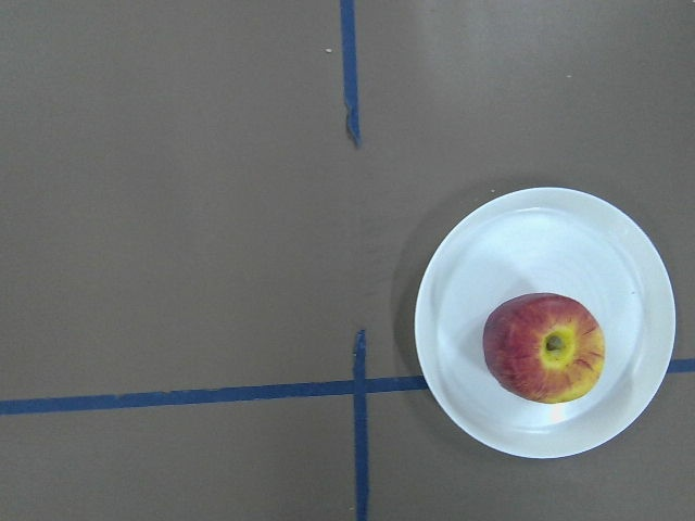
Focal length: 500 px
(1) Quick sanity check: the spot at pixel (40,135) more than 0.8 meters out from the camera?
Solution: No
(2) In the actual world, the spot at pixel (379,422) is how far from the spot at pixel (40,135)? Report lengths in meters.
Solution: 0.308 meters
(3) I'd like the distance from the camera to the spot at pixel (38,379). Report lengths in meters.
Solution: 0.344 meters
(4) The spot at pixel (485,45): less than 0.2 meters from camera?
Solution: No
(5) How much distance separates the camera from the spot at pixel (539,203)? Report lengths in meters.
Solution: 0.356 meters
